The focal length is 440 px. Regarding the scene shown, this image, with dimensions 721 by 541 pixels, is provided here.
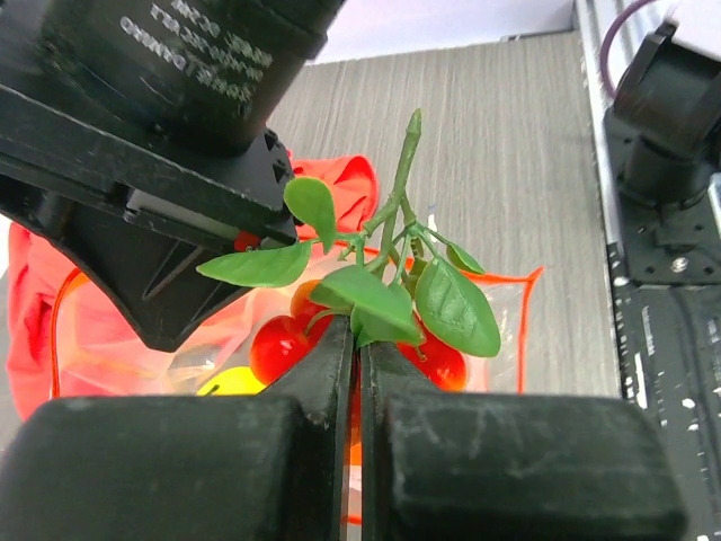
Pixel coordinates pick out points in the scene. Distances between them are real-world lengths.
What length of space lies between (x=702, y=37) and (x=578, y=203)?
16.5cm

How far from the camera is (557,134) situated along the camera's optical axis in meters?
0.454

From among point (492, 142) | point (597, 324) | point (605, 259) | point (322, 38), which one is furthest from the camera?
point (492, 142)

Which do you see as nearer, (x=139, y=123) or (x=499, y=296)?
(x=139, y=123)

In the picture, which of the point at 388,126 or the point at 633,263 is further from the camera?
the point at 388,126

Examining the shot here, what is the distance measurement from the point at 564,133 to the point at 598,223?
115 millimetres

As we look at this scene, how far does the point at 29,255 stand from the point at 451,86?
0.520 meters

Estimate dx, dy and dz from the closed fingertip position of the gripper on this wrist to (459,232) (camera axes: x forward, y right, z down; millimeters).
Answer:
(276, 97, -55)

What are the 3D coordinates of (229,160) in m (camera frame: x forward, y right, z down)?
(0.120, -0.036, -0.030)

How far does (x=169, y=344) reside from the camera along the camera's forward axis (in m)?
0.181

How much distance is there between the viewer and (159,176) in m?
0.102

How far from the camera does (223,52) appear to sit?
9.7 centimetres

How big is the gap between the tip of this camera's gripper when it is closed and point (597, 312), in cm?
28.4

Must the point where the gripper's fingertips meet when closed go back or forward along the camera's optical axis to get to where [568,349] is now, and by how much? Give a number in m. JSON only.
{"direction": "forward", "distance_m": 0.198}

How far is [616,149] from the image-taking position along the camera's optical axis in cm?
41.9

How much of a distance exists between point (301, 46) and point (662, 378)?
34.5 cm

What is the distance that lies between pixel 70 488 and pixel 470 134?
1.645 ft

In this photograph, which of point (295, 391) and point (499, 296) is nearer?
point (295, 391)

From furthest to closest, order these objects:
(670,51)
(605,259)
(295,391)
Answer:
(605,259) → (670,51) → (295,391)

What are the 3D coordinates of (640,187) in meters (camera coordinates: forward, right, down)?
(0.374, 0.239, -0.072)

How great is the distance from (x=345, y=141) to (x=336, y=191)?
0.089 meters

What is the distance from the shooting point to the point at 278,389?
0.084m

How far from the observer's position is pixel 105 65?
0.096m

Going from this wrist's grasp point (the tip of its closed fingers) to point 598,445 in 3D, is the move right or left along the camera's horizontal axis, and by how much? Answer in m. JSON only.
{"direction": "right", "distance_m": 0.020}

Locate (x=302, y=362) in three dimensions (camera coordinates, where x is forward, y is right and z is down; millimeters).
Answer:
(100, -13, 20)

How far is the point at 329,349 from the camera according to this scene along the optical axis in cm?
10.7

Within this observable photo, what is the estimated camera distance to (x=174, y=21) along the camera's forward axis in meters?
0.091
